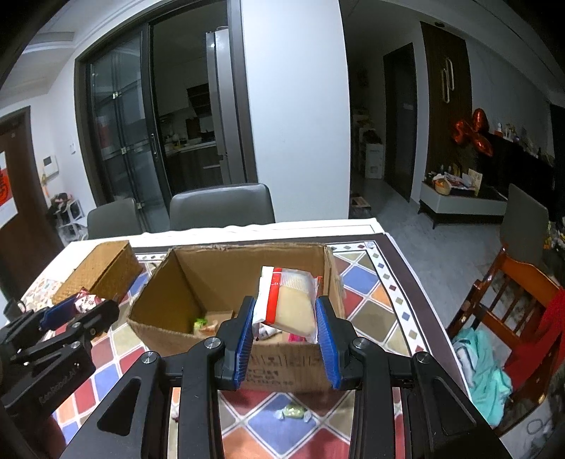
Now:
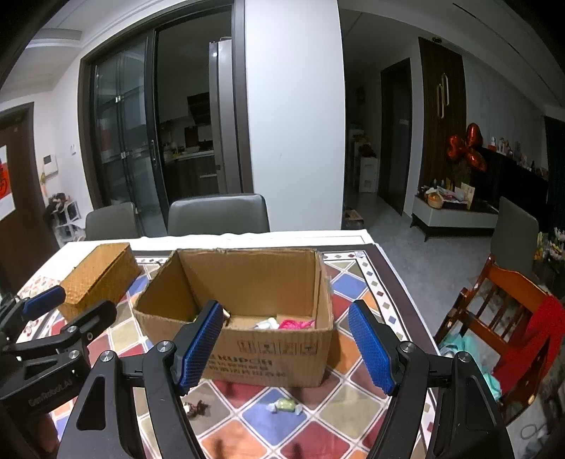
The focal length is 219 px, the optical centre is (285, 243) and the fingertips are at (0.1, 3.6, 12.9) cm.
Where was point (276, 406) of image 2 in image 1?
[284, 413]
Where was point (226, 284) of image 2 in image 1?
[227, 281]
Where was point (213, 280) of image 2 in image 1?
[214, 279]
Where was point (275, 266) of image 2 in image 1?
[280, 261]
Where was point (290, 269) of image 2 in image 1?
[297, 264]
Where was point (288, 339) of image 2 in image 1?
[295, 352]
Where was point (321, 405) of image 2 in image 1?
[331, 411]
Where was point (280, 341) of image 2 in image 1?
[286, 354]
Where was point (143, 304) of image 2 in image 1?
[137, 310]
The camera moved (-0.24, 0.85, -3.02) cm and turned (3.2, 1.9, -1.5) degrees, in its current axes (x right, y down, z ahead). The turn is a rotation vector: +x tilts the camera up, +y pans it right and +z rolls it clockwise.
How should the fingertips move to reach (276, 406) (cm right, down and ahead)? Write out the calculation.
In image 1: (284, 413)
Lens distortion: too large to triangulate
Depth by eye ≈ 23.1 cm
Right of the camera ≈ -1.2 cm
Down from the camera ≈ 21.7 cm
From the fingertips = (right, down, depth) - fingertips = (-1.2, 21.7, 23.1) - (0.1, 3.6, 12.9) = (-1.3, 18.1, 10.2) cm
Between the fingers? no
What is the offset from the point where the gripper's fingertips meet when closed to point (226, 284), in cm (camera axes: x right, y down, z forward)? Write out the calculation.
In image 1: (227, 281)
Lens distortion: small
Corrected for the turn = (227, 281) rotated by (-3.2, -1.9, 1.5) degrees = (217, 292)
Disparity in x = 217 - 226 = -9 px, too small to triangulate
Depth by eye ≈ 34.4 cm
Right of the camera ≈ -9.8 cm
Down from the camera ≈ 6.7 cm
From the fingertips = (right, down, depth) - fingertips = (-9.8, 6.7, 34.4) - (0.1, 3.6, 12.9) = (-9.9, 3.1, 21.5) cm
Between the fingers? no
